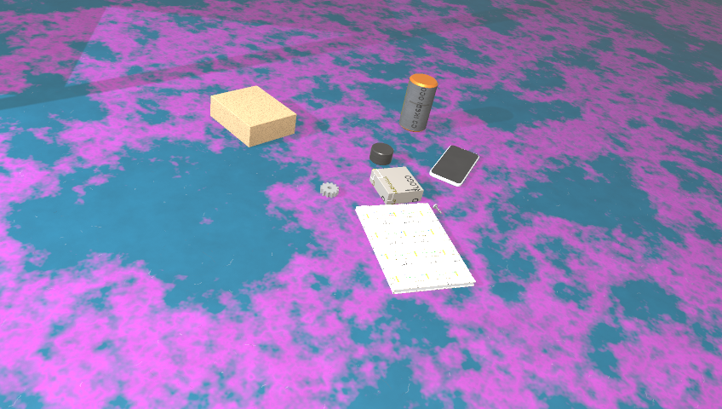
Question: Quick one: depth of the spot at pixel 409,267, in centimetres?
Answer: 95.9

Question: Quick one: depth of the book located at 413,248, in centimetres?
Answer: 99.9

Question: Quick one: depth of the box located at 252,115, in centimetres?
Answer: 118.6

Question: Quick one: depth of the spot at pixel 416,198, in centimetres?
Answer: 112.4

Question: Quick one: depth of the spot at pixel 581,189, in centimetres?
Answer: 128.0

